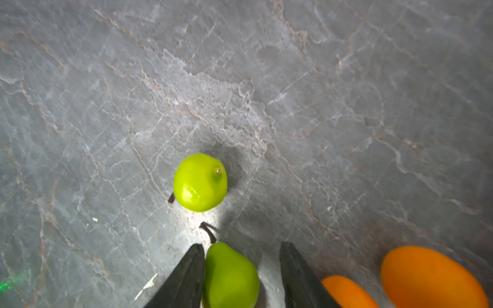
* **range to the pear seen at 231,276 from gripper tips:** 0.5 in.
